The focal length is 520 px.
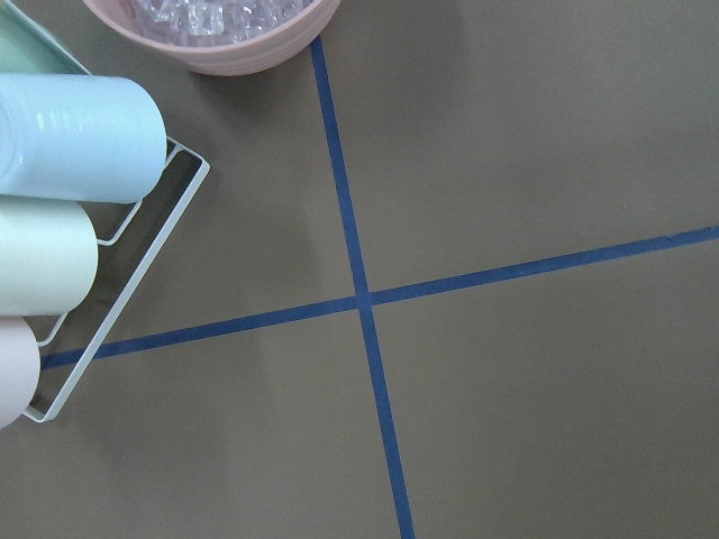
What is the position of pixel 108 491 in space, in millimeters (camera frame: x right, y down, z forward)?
(-184, 160, 380)

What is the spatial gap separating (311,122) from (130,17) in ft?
0.47

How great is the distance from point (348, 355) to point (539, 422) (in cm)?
14.7

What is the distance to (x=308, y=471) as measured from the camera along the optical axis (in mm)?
379

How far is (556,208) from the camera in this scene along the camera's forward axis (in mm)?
396

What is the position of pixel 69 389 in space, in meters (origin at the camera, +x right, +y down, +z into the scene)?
(-0.215, 0.086, 0.385)

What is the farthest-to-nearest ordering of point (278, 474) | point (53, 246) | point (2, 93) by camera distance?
point (278, 474), point (53, 246), point (2, 93)

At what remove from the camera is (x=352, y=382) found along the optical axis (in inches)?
15.15

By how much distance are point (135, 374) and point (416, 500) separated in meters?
0.23

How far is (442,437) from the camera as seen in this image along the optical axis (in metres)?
0.38

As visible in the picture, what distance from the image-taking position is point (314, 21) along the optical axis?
1.101 ft

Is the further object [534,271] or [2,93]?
[534,271]

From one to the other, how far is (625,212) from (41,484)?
0.48 metres

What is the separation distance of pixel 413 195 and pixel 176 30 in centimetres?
20.3

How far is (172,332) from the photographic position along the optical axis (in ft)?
1.29

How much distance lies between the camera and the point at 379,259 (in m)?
0.40

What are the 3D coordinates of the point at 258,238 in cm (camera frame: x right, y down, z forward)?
(-7.7, -2.6, 39.9)

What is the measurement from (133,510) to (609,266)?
1.290 ft

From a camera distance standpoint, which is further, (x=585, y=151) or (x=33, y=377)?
(x=585, y=151)

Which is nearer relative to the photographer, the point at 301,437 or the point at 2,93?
the point at 2,93

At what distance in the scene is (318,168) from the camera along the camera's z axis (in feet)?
1.32

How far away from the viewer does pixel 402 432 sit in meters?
0.38

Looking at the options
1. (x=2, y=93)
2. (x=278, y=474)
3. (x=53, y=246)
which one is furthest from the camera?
(x=278, y=474)
